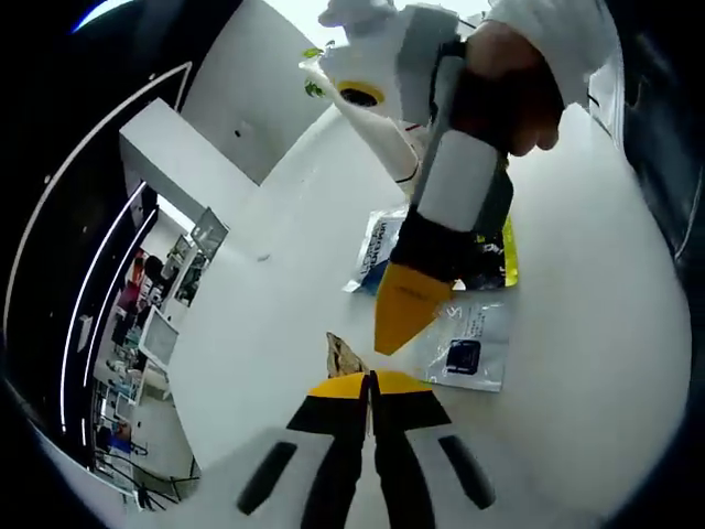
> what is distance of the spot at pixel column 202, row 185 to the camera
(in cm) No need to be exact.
213 centimetres
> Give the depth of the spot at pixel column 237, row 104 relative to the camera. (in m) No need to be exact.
2.23 metres
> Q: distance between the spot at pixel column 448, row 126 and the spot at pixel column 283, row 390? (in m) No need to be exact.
0.26 metres
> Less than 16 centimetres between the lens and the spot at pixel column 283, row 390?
no
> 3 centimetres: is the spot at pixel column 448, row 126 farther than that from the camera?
yes
